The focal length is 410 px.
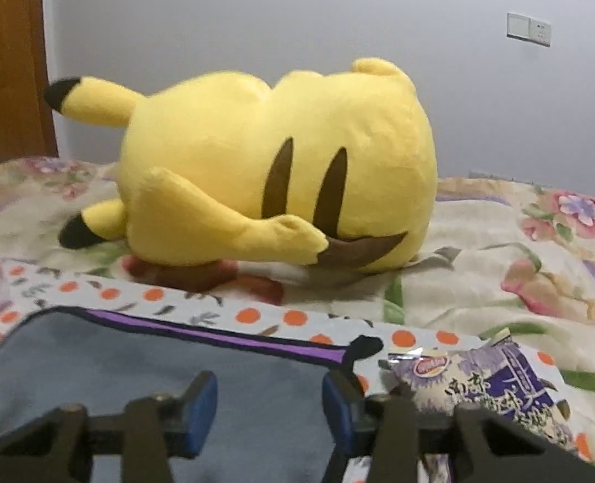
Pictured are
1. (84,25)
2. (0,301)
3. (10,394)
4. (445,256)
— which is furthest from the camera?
(84,25)

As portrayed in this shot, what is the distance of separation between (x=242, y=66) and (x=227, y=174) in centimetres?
117.8

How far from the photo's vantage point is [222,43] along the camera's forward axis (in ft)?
4.59

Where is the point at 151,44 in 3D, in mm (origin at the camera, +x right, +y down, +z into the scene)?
(-572, -815, 1440)

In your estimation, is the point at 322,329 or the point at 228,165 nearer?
the point at 322,329

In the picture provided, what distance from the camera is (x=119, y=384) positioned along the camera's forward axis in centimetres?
25.6

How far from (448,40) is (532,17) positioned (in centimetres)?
35.0

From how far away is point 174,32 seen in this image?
1406 millimetres

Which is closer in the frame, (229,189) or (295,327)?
(295,327)

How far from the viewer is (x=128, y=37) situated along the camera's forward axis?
56.63 inches

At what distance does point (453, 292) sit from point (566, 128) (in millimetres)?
1272

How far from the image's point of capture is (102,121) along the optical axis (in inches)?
18.63

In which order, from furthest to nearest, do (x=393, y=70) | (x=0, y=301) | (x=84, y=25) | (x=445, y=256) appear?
(x=84, y=25) → (x=445, y=256) → (x=393, y=70) → (x=0, y=301)

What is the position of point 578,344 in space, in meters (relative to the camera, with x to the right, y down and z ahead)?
(0.293, 0.097, 0.338)

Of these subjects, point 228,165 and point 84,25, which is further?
point 84,25

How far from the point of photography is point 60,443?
0.06m

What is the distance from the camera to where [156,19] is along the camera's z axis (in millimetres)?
1393

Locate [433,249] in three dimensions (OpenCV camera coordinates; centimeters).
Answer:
(17.6, 0.8, 50.8)

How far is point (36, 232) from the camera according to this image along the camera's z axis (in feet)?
1.86

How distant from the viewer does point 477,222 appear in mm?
595

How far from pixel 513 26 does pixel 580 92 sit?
347mm

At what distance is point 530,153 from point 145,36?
1558 millimetres

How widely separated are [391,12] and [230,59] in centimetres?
61.5
